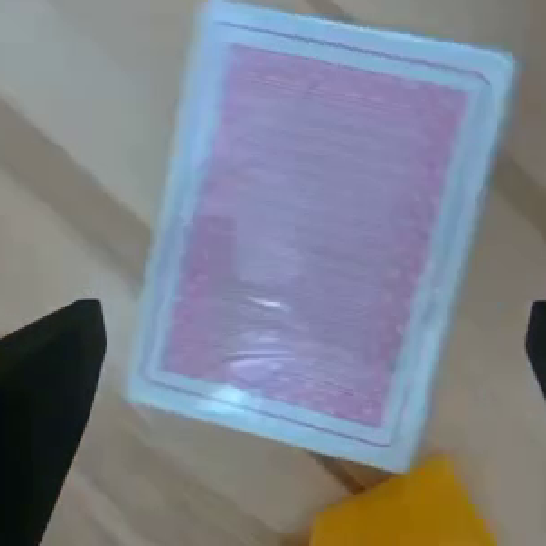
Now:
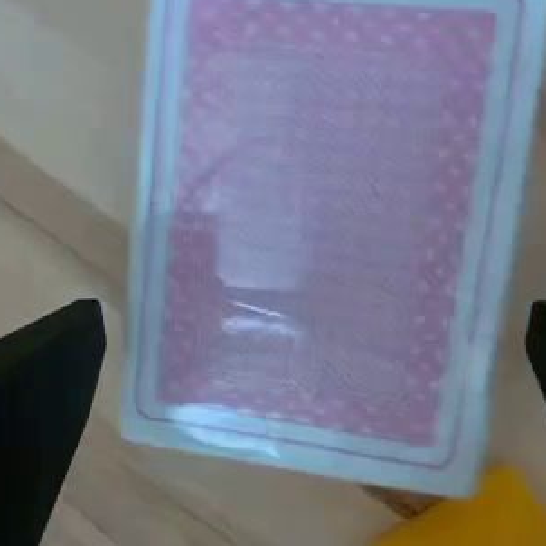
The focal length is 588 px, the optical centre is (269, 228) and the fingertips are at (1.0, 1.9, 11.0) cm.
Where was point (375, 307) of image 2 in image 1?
[346, 311]
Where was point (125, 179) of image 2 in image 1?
[153, 186]
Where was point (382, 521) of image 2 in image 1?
[332, 493]
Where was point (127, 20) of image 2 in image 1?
[166, 50]
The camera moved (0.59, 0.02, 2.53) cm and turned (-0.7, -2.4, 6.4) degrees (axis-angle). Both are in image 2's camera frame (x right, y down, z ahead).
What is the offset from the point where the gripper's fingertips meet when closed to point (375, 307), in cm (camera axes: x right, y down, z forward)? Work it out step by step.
In image 1: (346, 311)
Lens distortion: small, but there's too little parallax to triangulate reliably
Depth by eye ~ 9.9 cm
Right of the camera = (x - centre x) * depth / focal length = (375 - 269) * 9.9 / 588 = 1.8 cm
Down from the camera = (y - centre y) * depth / focal length = (307 - 228) * 9.9 / 588 = 1.3 cm
Offset = (right, down, depth) - fingertips = (1.8, 1.3, 9.9) - (1.0, 1.9, 11.0) = (0.8, -0.6, -1.1) cm
Between the fingers? yes
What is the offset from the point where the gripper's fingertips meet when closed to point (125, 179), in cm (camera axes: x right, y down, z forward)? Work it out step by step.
In image 1: (153, 186)
Lens distortion: small
Without the rotation = (153, 186) rotated by (0.7, 2.4, -6.4) degrees = (174, 191)
Parallax in x = 174 - 125 = 49 px
Pixels from centre = 174 - 269 = -95 px
Depth = (focal length * move right - pixels from centre * move ahead) / parallax = (588 * 0.59 - (-95) * 2.53) / 49 = (346.92 - (-240.35)) / 49 = 587.27 / 49 = 12.0 cm
Right of the camera = (x - centre x) * depth / focal length = (125 - 269) * 12.0 / 588 = -2.9 cm
Down from the camera = (y - centre y) * depth / focal length = (179 - 228) * 12.0 / 588 = -1.0 cm
Offset = (right, down, depth) - fingertips = (-2.9, -1.0, 12.0) - (1.0, 1.9, 11.0) = (-3.9, -2.9, 1.0) cm
Between the fingers? no
